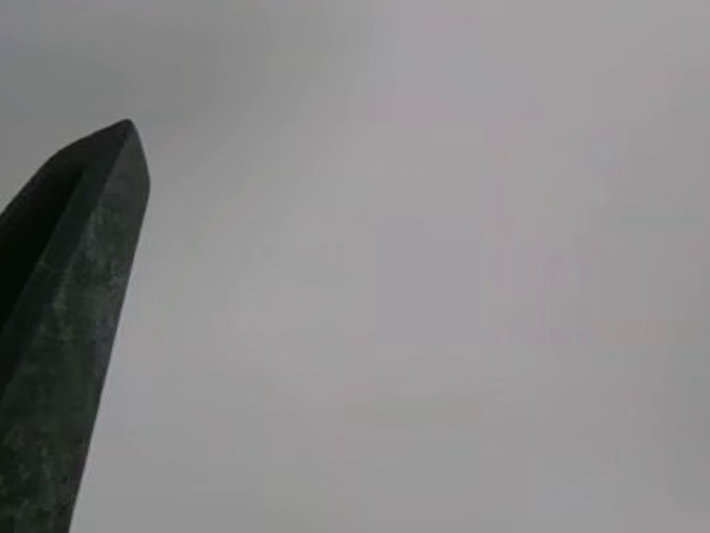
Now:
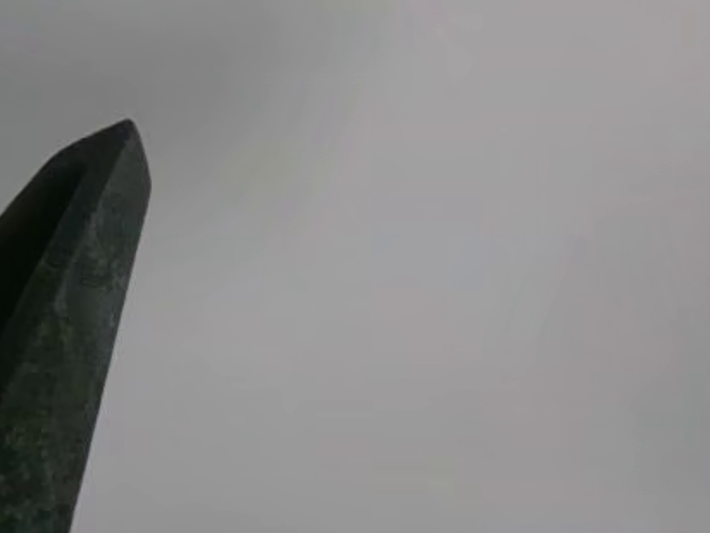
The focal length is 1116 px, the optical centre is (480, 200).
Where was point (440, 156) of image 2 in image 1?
[471, 132]
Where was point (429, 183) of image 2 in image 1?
[461, 159]
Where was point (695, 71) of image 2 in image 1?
out of view
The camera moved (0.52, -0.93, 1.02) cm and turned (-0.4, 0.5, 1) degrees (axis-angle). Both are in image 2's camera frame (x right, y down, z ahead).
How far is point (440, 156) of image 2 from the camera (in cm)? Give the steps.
Same point in image 1: (471, 132)
Lens distortion: small
Without the rotation = (471, 132) rotated by (0.4, -0.5, -1) degrees = (460, 124)
Shift in y = 124 - 156 = -32 px
Pixels from centre = 124 - 200 = -76 px
Depth = (focal length * move down - pixels from centre * move ahead) / shift = (1116 * (-0.93) - (-76) * 1.02) / (-32) = (-1037.88 - (-77.52)) / (-32) = -960.36 / (-32) = 30.0 cm
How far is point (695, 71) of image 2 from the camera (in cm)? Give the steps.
Same point in image 1: out of view, so can't triangulate
Depth ≈ 31.0 cm
